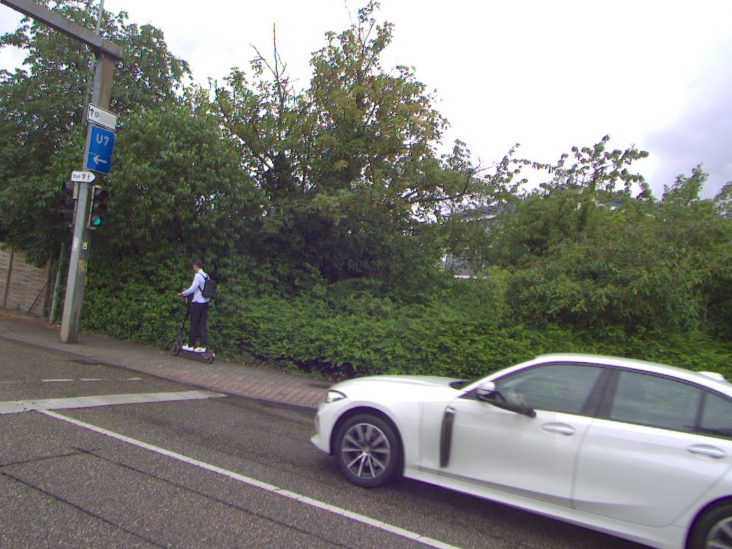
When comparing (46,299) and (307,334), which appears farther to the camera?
(46,299)

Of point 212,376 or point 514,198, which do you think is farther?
point 514,198

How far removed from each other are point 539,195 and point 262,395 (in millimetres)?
10398

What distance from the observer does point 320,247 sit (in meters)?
14.4

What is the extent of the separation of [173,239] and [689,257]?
11.4 meters

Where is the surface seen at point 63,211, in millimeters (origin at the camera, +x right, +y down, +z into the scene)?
(-6891, -1378, 12912)

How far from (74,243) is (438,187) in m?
9.78

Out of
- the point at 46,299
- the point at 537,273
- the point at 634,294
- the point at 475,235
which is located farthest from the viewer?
the point at 475,235

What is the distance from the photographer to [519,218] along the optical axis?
53.8ft

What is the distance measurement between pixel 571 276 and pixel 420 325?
3.69 meters

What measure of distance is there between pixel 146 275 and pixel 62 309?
271cm

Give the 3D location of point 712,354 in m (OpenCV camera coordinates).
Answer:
(6.79, 1.53, 11.91)

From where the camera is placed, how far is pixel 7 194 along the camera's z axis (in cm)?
1269

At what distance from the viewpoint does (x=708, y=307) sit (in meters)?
12.6

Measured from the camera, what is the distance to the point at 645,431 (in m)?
4.37

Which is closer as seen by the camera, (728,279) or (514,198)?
(728,279)

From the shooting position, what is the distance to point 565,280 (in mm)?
12189

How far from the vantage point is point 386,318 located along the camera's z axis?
1274cm

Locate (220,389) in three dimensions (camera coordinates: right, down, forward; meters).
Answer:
(-2.43, 1.83, 9.47)

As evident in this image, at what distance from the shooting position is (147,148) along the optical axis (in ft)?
38.5

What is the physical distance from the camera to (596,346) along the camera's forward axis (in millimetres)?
12112

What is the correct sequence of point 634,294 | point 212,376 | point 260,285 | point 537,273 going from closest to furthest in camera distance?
point 212,376
point 634,294
point 537,273
point 260,285

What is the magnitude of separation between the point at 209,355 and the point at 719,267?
10720mm
